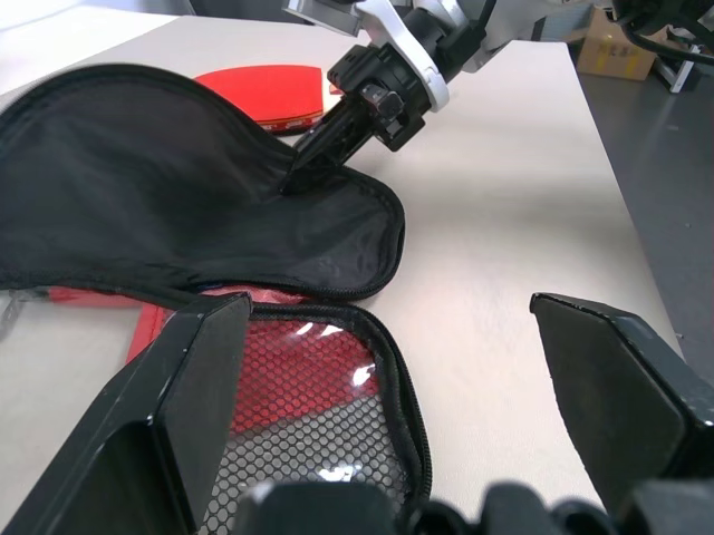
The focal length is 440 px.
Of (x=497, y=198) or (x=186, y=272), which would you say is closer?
(x=186, y=272)

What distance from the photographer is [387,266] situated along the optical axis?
24.9 centimetres

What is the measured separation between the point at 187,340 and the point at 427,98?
0.23m

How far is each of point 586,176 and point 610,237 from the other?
0.08 m

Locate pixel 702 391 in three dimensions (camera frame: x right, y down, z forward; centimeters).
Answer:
(5.0, 1.7, 6.1)

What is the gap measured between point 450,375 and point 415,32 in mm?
196

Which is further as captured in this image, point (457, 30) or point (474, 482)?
point (457, 30)

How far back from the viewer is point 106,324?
0.728ft

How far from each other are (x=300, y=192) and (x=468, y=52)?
13.7 cm

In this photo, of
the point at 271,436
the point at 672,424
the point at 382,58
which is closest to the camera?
the point at 672,424

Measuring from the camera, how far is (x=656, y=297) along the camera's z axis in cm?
25.3

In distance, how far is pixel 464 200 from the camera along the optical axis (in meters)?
0.33

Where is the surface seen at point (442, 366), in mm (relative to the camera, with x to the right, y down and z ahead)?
(43, 47, 215)

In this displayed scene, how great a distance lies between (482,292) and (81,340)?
216 millimetres

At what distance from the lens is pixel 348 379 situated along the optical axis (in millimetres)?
192

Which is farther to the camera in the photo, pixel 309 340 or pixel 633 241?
pixel 633 241

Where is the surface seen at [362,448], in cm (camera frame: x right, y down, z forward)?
(0.3, 7.0, 16.9)

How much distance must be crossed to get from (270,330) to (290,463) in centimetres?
6.4

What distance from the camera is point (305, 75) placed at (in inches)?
18.09

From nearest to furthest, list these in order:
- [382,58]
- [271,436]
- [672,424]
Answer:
[672,424]
[271,436]
[382,58]

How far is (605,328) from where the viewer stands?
0.248ft

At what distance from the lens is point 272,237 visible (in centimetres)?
26.4

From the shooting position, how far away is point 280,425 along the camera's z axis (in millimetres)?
174
